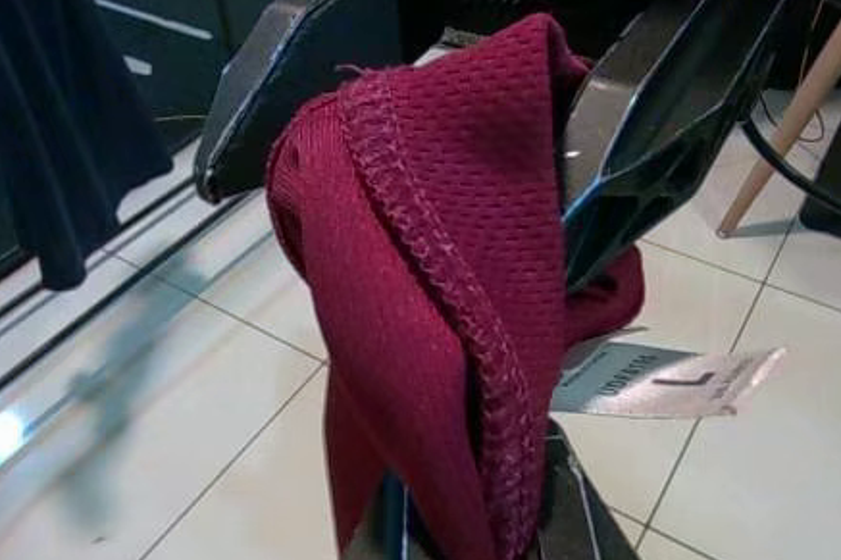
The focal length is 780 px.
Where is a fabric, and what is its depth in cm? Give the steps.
Position in the image: (410, 181)
Endpoints: (421, 68), (520, 557)
Span in the image = √((520 − 421)² + (557 − 68)²) = 499 px
Real span ≈ 5.2 cm
Distance = focal length × real span / span in the image = 780 × 5.2 / 499 = 8.1 cm
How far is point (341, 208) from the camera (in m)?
0.080
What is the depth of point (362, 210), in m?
0.080
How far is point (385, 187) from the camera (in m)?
0.079
